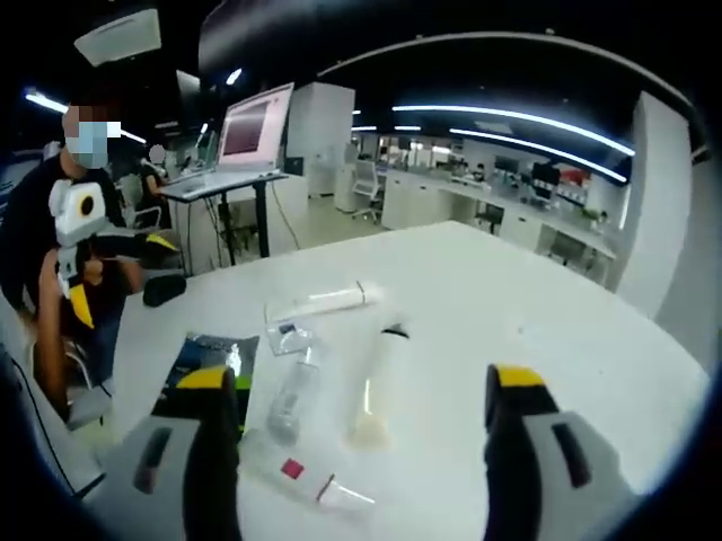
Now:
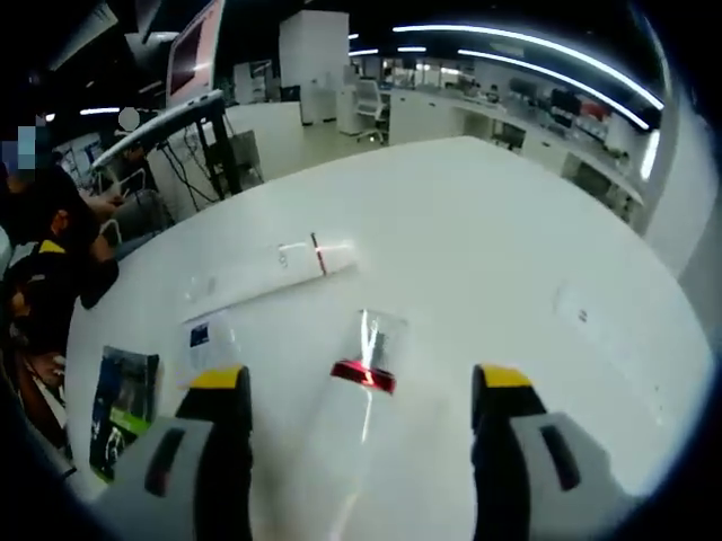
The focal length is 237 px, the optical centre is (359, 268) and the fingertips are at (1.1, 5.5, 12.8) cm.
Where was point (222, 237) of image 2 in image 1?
[289, 276]
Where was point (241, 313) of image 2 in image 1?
[311, 321]
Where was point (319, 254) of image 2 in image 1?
[363, 291]
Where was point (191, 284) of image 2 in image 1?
[271, 302]
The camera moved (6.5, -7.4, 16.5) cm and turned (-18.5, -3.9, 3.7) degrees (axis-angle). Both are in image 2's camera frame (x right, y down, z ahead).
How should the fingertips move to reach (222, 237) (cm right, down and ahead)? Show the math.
In image 1: (289, 276)
Lens distortion: too large to triangulate
Depth ~ 26.8 cm
Right of the camera ~ -17.7 cm
Down from the camera ~ -4.0 cm
From the fingertips = (right, down, depth) - fingertips = (-17.7, -4.0, 26.8) - (1.1, 5.5, 12.8) = (-18.8, -9.5, 14.0) cm
Would closing now pinch that exact spot? no
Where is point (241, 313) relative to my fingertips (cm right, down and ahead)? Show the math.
In image 1: (311, 321)
Lens distortion: too large to triangulate
Depth ~ 18.9 cm
Right of the camera ~ -10.5 cm
Down from the camera ~ 4.0 cm
From the fingertips = (right, down, depth) - fingertips = (-10.5, 4.0, 18.9) - (1.1, 5.5, 12.8) = (-11.6, -1.5, 6.1) cm
Would closing now pinch that exact spot? no
